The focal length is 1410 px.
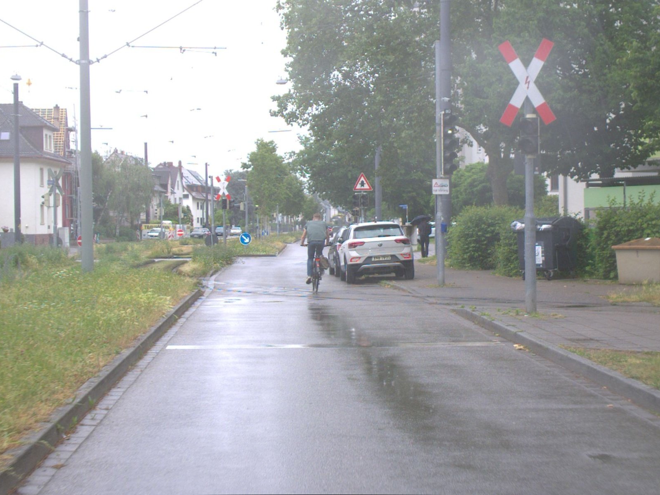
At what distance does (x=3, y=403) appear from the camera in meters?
10.2

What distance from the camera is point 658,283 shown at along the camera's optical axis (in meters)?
28.6

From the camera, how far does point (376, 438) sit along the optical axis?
10120 millimetres

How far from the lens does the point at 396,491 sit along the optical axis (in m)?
8.20

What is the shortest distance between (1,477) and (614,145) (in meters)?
30.1

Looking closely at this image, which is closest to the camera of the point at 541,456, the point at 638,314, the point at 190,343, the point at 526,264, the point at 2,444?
the point at 2,444

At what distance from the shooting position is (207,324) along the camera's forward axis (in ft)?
69.0

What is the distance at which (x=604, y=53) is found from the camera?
37.4 metres

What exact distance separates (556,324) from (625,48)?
1764 centimetres

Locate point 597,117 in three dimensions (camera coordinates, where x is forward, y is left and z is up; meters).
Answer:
(35.28, -6.65, 3.21)

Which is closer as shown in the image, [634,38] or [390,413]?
[390,413]

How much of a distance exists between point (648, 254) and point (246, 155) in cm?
4503

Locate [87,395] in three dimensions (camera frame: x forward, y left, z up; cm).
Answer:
(1138, 196, -119)

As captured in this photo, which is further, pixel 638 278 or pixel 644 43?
pixel 644 43

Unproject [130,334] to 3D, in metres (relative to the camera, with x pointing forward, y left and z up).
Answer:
(15.99, 2.26, -0.98)

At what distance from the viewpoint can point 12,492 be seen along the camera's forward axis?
25.4 feet

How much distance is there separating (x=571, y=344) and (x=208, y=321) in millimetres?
7579

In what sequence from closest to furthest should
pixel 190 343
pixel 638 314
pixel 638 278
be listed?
pixel 190 343
pixel 638 314
pixel 638 278

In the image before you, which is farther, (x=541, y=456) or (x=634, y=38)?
(x=634, y=38)

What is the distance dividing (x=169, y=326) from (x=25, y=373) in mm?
8051

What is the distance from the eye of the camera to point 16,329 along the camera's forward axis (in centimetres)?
1462

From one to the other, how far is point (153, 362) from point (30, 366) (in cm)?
363

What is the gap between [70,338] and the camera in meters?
15.3
